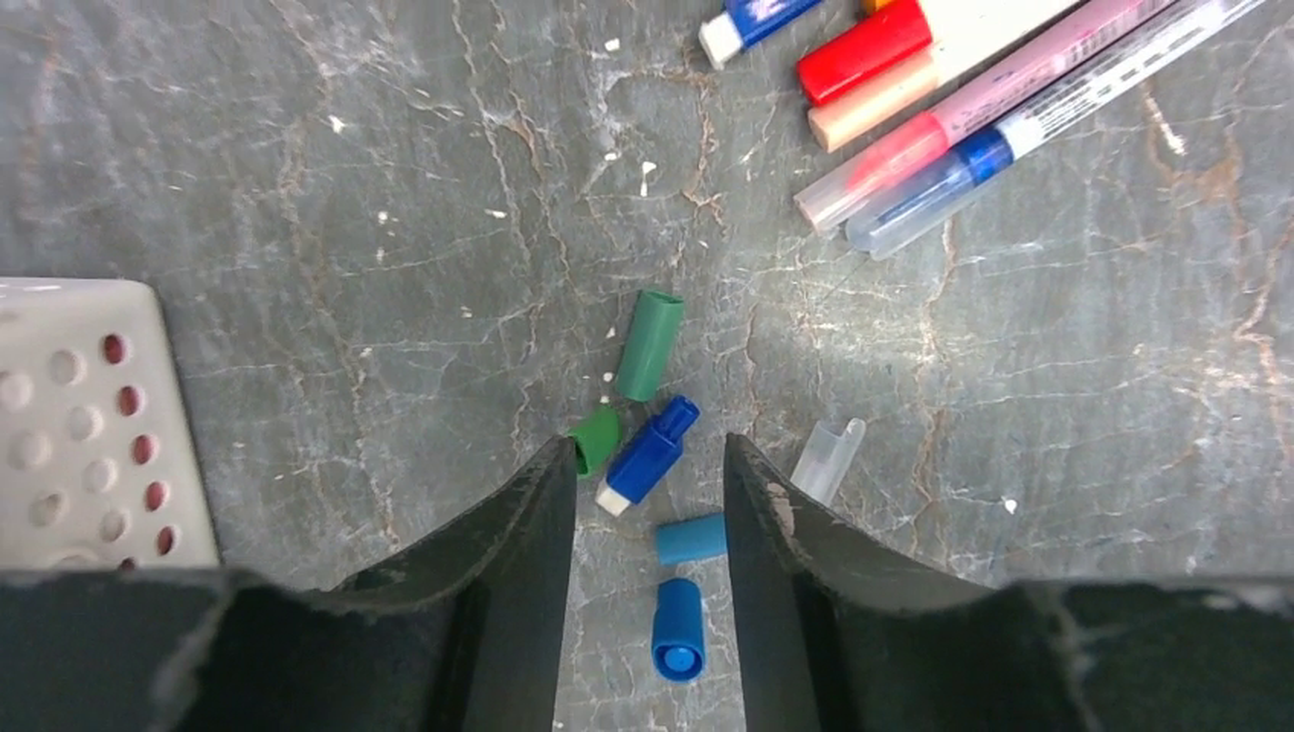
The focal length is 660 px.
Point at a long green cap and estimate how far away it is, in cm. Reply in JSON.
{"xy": [650, 345], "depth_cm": 18.4}
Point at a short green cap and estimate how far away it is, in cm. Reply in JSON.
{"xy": [595, 439], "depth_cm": 19.3}
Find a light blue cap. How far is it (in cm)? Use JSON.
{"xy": [690, 539], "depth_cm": 20.3}
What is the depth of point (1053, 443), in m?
0.199
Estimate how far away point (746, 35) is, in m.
0.155
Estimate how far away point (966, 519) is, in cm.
20.8
